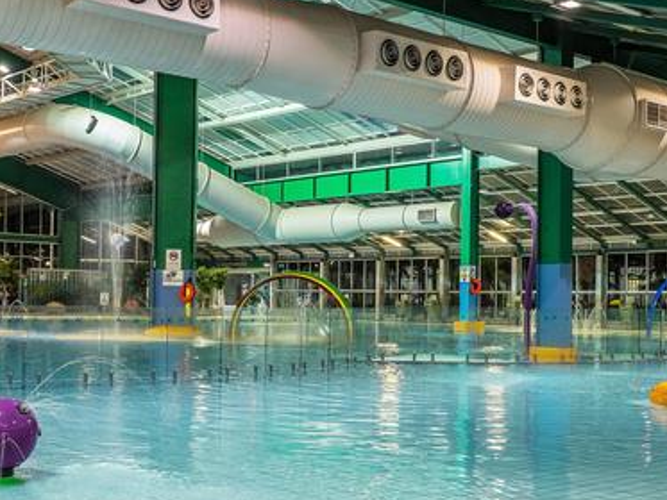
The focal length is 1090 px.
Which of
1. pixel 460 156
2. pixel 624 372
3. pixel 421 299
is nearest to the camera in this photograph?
pixel 624 372

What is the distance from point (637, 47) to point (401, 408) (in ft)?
37.0

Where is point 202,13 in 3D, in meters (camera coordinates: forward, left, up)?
(12.70, 1.53, 2.77)

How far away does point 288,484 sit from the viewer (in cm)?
784

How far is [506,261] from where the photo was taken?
4826 cm

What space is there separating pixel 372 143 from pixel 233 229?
29.5 ft

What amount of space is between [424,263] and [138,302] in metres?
13.9

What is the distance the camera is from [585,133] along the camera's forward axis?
56.2 ft

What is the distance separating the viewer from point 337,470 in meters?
8.54

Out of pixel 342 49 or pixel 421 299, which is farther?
pixel 421 299

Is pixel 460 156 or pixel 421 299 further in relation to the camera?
pixel 421 299

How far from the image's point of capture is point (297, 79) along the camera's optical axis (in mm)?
13970

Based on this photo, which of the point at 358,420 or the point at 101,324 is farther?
the point at 101,324

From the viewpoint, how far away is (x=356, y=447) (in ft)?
32.3

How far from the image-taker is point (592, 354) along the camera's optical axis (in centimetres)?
2391

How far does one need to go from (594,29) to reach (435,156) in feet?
57.4

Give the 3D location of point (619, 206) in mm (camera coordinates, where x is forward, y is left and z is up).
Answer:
(40772, -10545, 1622)

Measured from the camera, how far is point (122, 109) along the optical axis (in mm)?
41407

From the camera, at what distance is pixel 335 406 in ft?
43.7

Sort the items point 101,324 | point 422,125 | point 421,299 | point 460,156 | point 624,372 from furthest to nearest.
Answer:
1. point 421,299
2. point 460,156
3. point 101,324
4. point 624,372
5. point 422,125

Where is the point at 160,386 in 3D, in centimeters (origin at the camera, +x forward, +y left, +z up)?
(1519, 242, -190)

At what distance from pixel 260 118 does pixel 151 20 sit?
26.8 meters

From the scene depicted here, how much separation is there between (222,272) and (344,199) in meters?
6.42
